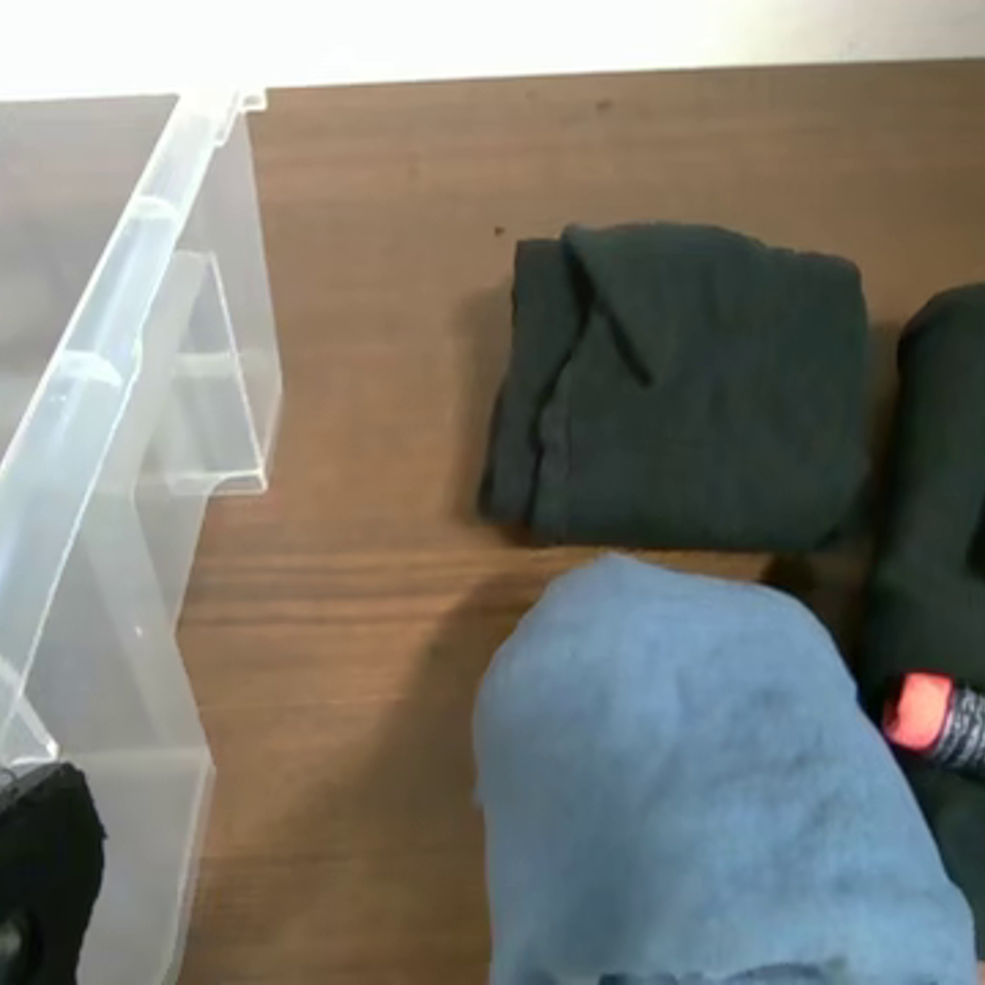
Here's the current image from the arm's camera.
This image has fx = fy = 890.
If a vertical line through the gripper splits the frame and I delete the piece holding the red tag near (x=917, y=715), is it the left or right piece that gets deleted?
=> right
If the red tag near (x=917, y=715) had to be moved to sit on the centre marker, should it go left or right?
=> left
